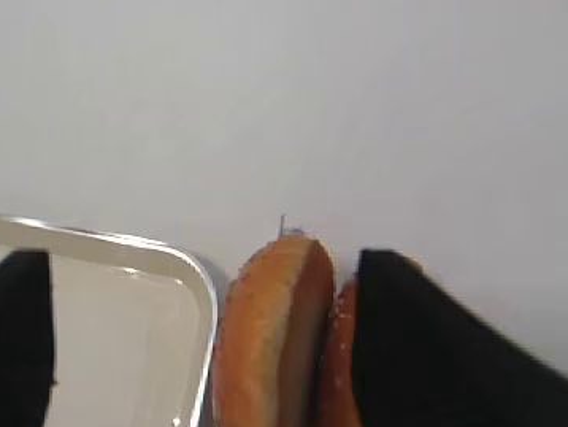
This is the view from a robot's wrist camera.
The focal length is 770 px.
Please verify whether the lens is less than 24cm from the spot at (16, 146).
no

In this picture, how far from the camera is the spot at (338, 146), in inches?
14.9in, roughly.

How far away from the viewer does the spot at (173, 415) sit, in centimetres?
Looks like 34.3cm.

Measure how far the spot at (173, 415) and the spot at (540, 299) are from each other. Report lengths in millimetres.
It's about 166mm.

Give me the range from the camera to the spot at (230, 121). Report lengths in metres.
Depth: 0.384m.

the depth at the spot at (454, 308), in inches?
The depth is 4.0in.

